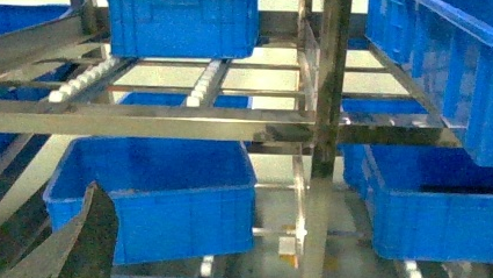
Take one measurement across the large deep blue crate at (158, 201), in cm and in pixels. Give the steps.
True size: about 41.1 cm
Edge pixels: (44, 199), (253, 203)
Apparent size = sqrt((253 - 44)^2 + (203 - 199)^2) = 209 px
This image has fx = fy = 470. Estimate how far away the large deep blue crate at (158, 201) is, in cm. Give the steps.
Distance = focal length * true size / apparent size = 470 * 41.1 / 209 = 92.4 cm
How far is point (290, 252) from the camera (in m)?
1.375
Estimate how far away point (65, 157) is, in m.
1.066
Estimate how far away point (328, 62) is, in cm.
66.9
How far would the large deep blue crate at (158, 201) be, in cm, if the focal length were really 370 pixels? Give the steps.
Distance = focal length * true size / apparent size = 370 * 41.1 / 209 = 72.8 cm
